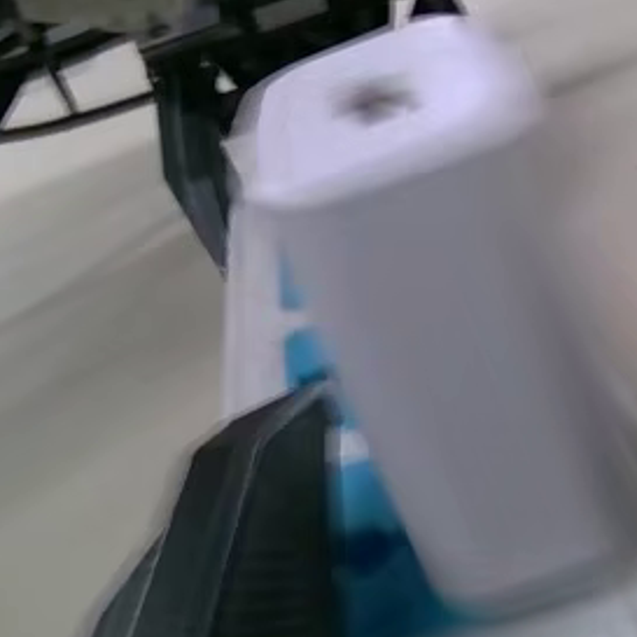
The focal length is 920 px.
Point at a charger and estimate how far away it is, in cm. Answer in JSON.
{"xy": [444, 334], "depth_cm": 8.0}
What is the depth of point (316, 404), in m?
0.095
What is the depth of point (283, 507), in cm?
8.0
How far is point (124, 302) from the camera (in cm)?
30.0
